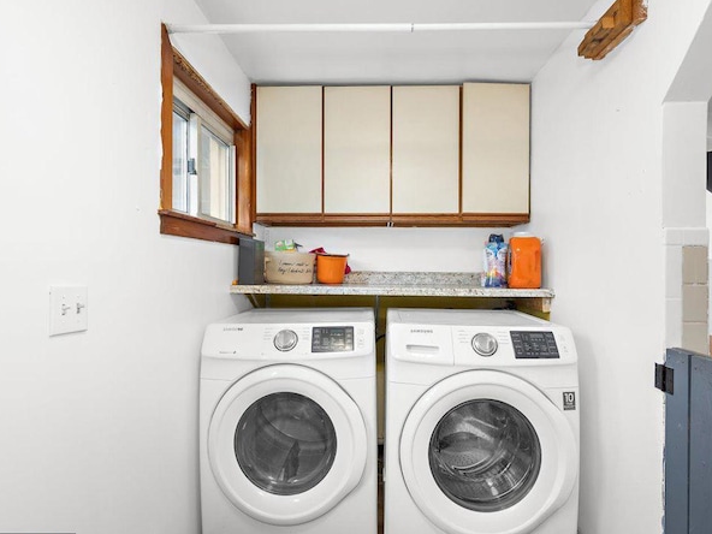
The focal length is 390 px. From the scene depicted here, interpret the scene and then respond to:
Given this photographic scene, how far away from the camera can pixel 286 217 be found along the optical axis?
92.5 inches

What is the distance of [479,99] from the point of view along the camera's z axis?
7.45 ft

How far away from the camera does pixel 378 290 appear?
2.07 meters

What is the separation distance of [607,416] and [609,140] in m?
1.08

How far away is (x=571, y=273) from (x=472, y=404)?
0.80 meters

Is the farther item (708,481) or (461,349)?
(461,349)

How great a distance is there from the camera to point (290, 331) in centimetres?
161

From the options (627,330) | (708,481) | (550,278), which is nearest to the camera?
(708,481)

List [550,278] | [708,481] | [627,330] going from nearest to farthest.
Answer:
[708,481] < [627,330] < [550,278]

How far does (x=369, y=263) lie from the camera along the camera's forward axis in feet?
8.48

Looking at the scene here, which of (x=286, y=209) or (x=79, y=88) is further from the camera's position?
(x=286, y=209)

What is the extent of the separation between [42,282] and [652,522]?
1.87 m

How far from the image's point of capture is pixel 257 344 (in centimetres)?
159

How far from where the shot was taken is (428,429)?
4.79ft

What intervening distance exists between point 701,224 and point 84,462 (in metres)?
1.90

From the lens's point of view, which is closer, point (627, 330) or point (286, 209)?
point (627, 330)

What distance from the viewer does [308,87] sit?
2336mm

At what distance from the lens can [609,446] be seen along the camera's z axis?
147 centimetres

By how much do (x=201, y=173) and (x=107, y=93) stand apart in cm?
102

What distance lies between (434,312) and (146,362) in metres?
1.32

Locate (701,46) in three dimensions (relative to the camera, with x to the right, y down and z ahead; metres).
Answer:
(0.96, -0.61, 1.06)

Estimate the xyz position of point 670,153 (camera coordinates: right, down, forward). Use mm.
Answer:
(972, -350, 1178)

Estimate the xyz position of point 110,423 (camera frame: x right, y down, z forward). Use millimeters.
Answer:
(-702, 449, 1119)
